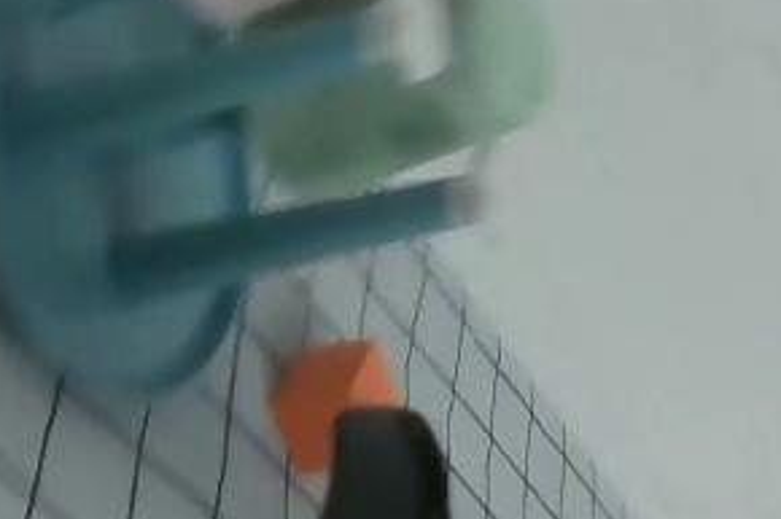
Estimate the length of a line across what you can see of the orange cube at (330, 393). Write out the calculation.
Actual size ≈ 5.1 cm
Opposite edges: (282, 436), (379, 351)
Apparent size = √((379 - 282)² + (436 - 351)²) = 129 px
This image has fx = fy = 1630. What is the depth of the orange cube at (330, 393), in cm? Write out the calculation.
Depth = focal length · actual size / apparent size = 1630 · 5.1 / 129 = 64.4 cm
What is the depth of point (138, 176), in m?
0.586
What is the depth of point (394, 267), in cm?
79.8
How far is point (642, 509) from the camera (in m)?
1.047
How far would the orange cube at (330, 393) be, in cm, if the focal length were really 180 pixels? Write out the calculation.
Depth = focal length · actual size / apparent size = 180 · 5.1 / 129 = 7.1 cm
